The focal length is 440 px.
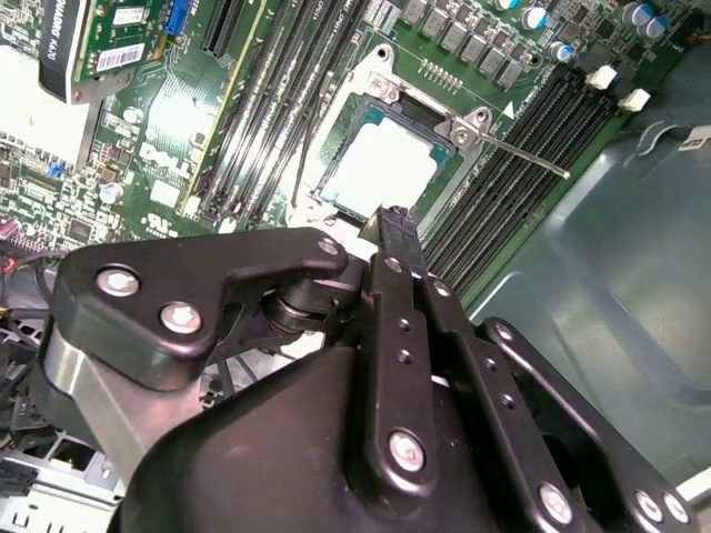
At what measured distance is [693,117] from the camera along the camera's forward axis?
0.180 meters

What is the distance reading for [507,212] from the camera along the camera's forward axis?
23.3 cm

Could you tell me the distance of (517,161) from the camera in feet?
0.724

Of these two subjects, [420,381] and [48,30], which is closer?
[420,381]

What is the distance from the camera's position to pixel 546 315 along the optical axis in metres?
0.209

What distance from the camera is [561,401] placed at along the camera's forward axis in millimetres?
101

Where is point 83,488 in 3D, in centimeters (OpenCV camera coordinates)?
(-14.7, 12.2, 23.7)

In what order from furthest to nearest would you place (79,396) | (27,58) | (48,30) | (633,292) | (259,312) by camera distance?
(27,58) → (633,292) → (48,30) → (259,312) → (79,396)

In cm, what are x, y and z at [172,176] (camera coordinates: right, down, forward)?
(-9.5, -4.6, 22.9)

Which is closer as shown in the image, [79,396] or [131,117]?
[79,396]

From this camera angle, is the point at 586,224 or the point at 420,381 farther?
the point at 586,224

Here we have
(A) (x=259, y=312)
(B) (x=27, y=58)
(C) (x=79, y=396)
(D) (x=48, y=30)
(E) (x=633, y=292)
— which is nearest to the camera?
(C) (x=79, y=396)

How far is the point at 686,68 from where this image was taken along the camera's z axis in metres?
0.194

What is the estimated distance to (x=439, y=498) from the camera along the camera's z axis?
0.220 feet

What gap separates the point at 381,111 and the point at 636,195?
4.73 inches

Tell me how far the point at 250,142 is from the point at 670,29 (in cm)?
19.7

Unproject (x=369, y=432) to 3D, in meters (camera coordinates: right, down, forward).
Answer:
(0.002, 0.024, 0.064)

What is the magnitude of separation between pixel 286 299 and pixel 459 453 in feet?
0.178

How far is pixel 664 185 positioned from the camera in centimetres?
18.1

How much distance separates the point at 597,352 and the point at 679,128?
10.2cm

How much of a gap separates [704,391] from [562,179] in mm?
124

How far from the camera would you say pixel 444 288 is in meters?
0.131

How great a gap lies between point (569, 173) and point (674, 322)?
98mm
